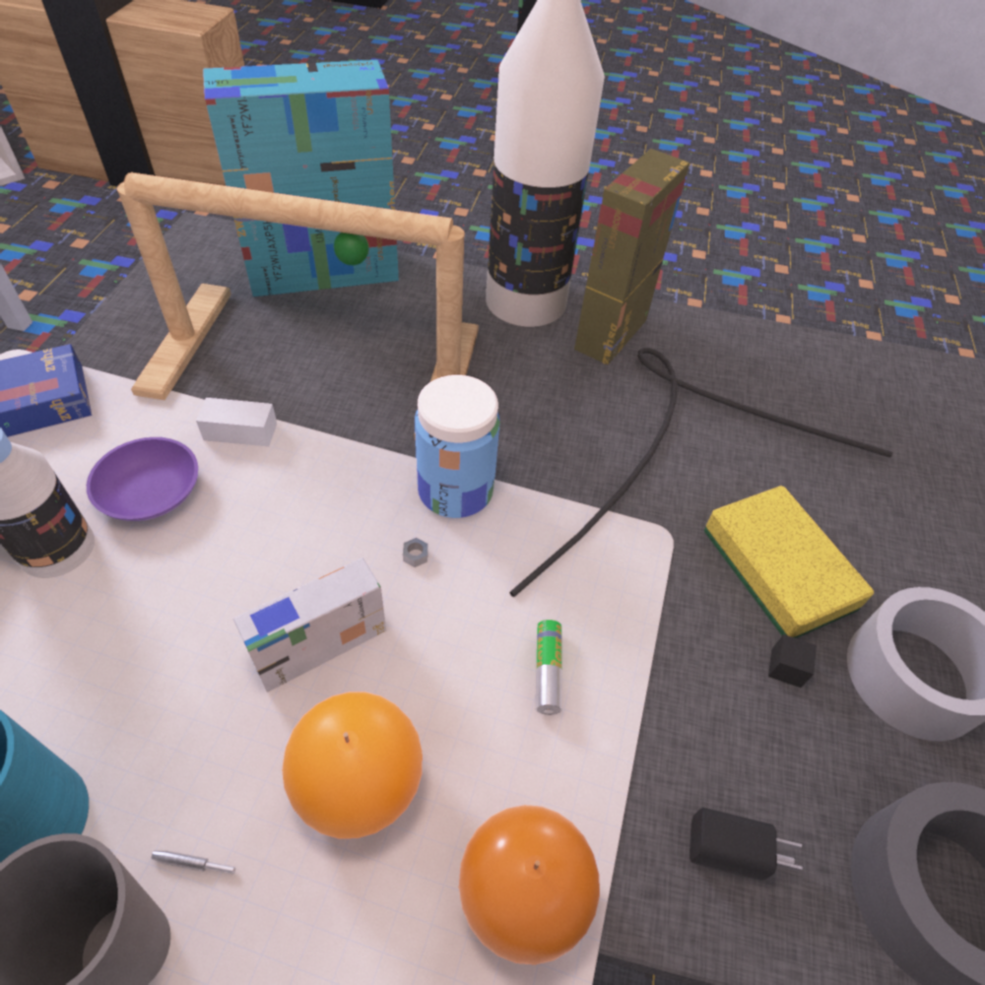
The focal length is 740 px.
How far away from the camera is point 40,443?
2.080ft

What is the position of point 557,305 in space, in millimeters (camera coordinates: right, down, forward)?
(67, -194, 764)

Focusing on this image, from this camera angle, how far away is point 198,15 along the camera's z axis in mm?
1680

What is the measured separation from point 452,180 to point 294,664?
6.110 feet

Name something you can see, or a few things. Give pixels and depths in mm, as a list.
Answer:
- charger (737, 844): 441 mm
- box (306, 156): 674 mm

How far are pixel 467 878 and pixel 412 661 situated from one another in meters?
0.165

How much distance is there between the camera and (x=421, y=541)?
58.2 cm

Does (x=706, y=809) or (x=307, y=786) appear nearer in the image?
(x=307, y=786)

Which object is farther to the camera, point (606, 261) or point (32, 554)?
point (606, 261)

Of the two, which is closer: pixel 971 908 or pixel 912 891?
pixel 912 891

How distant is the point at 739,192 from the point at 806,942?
6.886 feet

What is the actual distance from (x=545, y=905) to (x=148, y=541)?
0.400 metres

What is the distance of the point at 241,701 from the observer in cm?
50.4

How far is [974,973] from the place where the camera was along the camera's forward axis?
389 millimetres

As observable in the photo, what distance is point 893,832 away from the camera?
0.431m

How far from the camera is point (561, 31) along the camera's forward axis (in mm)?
570

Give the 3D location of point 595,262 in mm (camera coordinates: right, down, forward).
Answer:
(93, -209, 667)

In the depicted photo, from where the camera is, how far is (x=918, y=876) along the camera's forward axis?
41.7 cm
